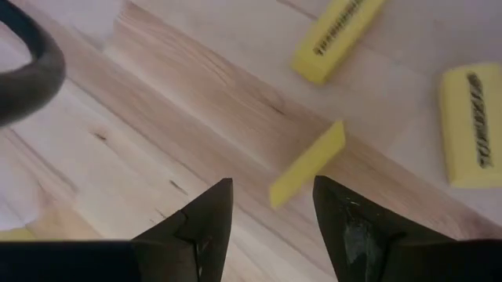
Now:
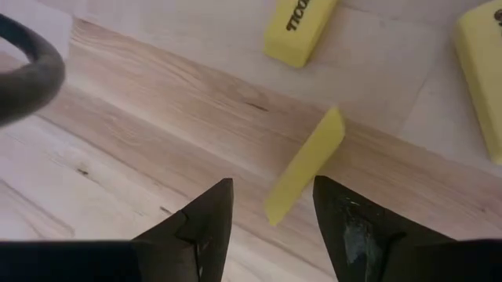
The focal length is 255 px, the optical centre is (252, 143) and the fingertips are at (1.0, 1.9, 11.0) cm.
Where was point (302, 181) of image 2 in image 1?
[303, 176]
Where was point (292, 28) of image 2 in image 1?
[320, 53]
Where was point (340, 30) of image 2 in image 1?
[356, 62]
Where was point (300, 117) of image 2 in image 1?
[309, 124]
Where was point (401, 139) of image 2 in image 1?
[386, 157]
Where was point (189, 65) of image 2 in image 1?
[223, 62]
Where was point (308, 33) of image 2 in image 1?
[331, 59]
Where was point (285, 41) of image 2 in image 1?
[311, 62]
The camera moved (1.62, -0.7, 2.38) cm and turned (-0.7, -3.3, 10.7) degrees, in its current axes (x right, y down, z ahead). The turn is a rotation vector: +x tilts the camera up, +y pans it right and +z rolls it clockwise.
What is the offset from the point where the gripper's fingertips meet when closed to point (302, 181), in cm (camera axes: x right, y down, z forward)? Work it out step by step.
Match in image 1: (303, 176)
Lens distortion: small
Corrected for the turn = (303, 176) rotated by (0.7, 3.3, -10.7) degrees = (323, 162)
Parallax in x = 323 − 302 = 21 px
Pixels from centre = 323 − 252 = 71 px
Depth = (focal length × move right − pixels from centre × move ahead) / parallax = (255 × 1.62 − 71 × 2.38) / 21 = (413.1 − 168.98) / 21 = 244.12 / 21 = 11.6 cm
Right of the camera = (x − centre x) × depth / focal length = (302 − 252) × 11.6 / 255 = 2.3 cm
Down from the camera = (y − centre y) × depth / focal length = (181 − 143) × 11.6 / 255 = 1.7 cm
Offset = (right, down, depth) − fingertips = (2.3, 1.7, 11.6) − (1.0, 1.9, 11.0) = (1.3, -0.2, 0.6) cm
If I closed now, would that point be between the fingertips? maybe
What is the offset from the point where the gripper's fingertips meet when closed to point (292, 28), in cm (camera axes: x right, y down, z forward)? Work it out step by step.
Match in image 1: (320, 53)
Lens distortion: small
Corrected for the turn = (320, 53) rotated by (0.7, 3.3, -10.7) degrees = (318, 35)
Parallax in x = 318 − 292 = 26 px
Pixels from centre = 318 − 252 = 66 px
Depth = (focal length × move right − pixels from centre × move ahead) / parallax = (255 × 1.62 − 66 × 2.38) / 26 = (413.1 − 157.08) / 26 = 256.02 / 26 = 9.8 cm
Right of the camera = (x − centre x) × depth / focal length = (292 − 252) × 9.8 / 255 = 1.5 cm
Down from the camera = (y − centre y) × depth / focal length = (28 − 143) × 9.8 / 255 = -4.4 cm
Offset = (right, down, depth) − fingertips = (1.5, -4.4, 9.8) − (1.0, 1.9, 11.0) = (0.5, -6.3, -1.2) cm
If I closed now, would that point be between the fingertips? no
